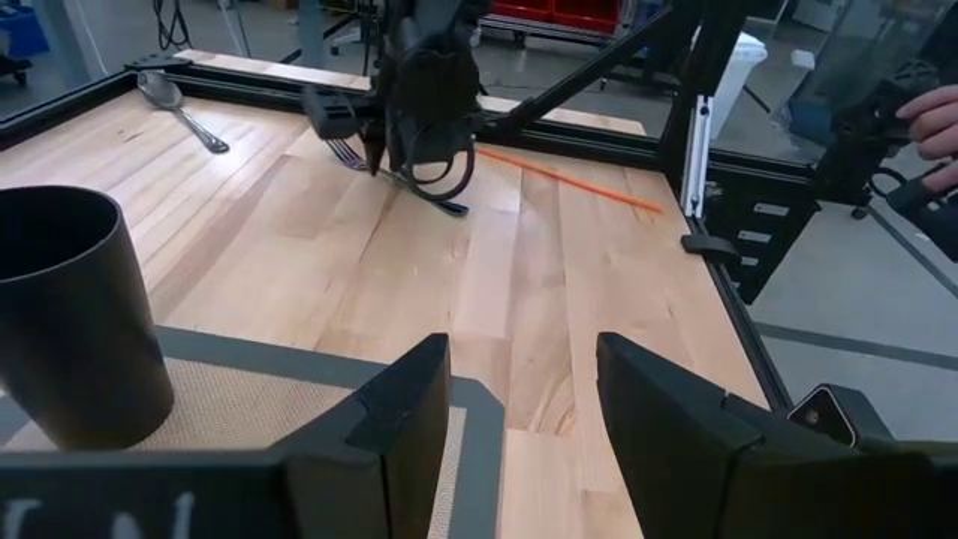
the cup at (84, 379) offset from the fingertips along pointing direction ... 10 cm.
lateral correction for the cup at (84, 379) ... Left: 20 cm.
Vertical direction from the gripper axis to the cup at (84, 379) in wrist view ... Down.
